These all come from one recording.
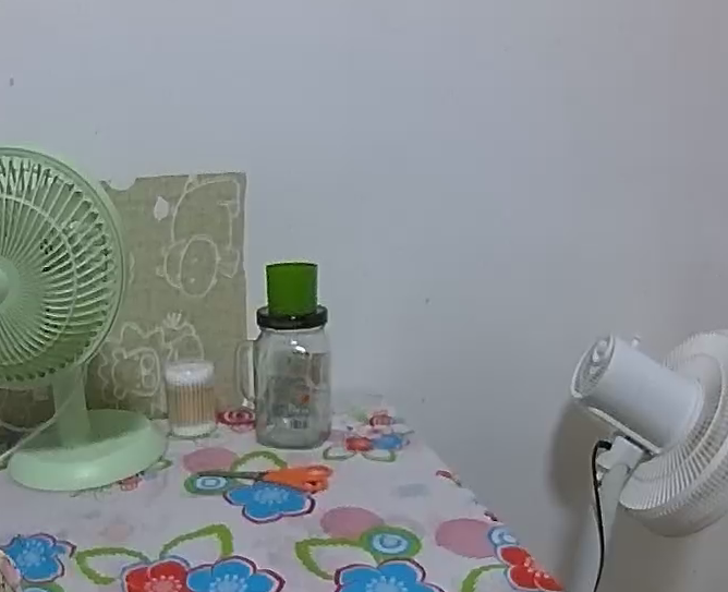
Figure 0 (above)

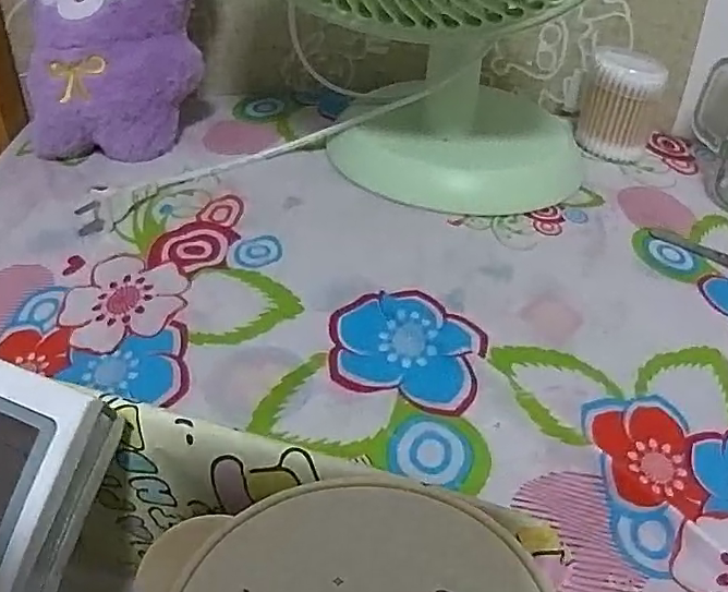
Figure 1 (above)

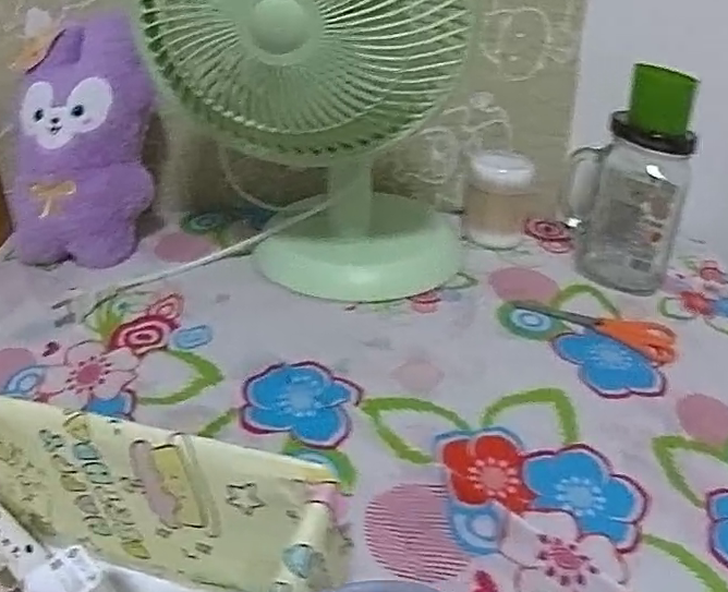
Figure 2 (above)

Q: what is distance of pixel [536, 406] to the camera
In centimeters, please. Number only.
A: 40.1
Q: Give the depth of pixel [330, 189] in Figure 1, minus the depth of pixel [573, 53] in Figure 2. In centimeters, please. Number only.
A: -15.9
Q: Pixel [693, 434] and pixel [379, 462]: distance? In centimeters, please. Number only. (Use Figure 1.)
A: 14.4
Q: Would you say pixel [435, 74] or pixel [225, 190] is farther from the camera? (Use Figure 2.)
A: pixel [225, 190]
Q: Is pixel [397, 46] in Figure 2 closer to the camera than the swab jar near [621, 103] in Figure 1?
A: Yes
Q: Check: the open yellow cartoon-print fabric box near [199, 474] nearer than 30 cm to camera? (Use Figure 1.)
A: Yes
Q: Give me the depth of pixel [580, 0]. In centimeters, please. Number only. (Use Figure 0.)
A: 82.9
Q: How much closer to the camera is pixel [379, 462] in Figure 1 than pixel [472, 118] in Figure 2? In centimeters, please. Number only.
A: 35.3
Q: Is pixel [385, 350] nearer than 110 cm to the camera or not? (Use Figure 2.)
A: Yes
